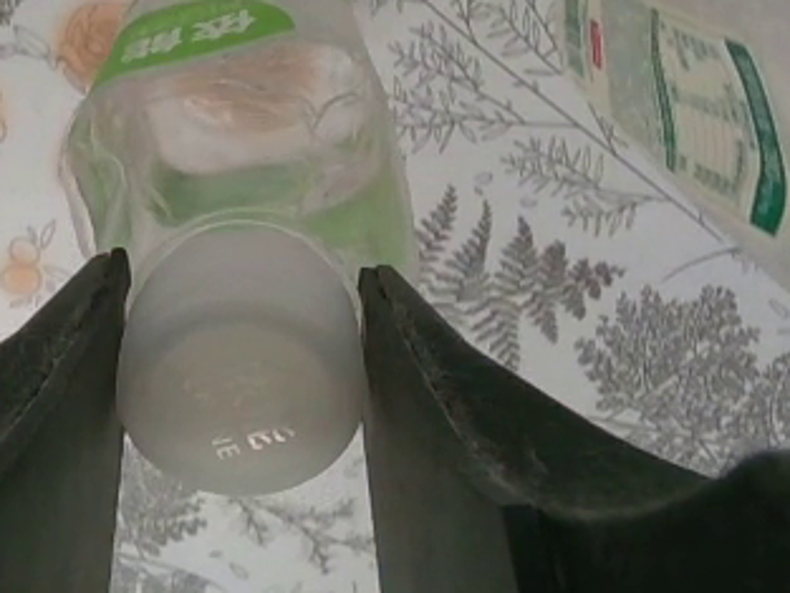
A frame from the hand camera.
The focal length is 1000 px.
Operator: Cutting the print down the middle and keeping only the right piece, would you still have most of the white cap seen at <243, 352>? Answer in JSON.
Robot: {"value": "no"}
Operator: Treated as a south-up map, would the white cap seen at <243, 352> lie to the north of the labelled bottle seen at <233, 157>? Answer in JSON.
Robot: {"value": "yes"}
Operator: Which way should the wrist camera pan, left or right, to push the labelled bottle seen at <233, 157> out of the image soonest? Answer in JSON.
Robot: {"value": "right"}
